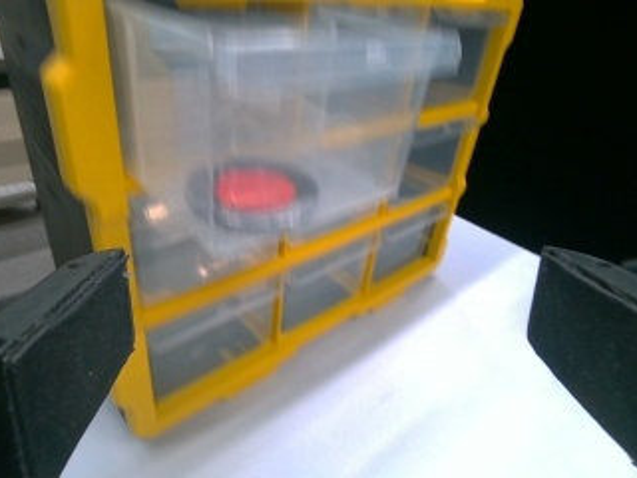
1. Compute the norm of the vector from the organizer located at (86,180) to the spot at pixel (488,395). Answer in centimeters. Number only.
37.6
2. Now determine: the spot at pixel (391,403) or the organizer located at (86,180), which is farther from the camera?
spot at pixel (391,403)
3. please estimate depth for the spot at pixel (184,303)
Answer in centimeters. Number only.
28.1
4. distance from camera to the spot at pixel (450,208) in centimeters? Number only.
50.2
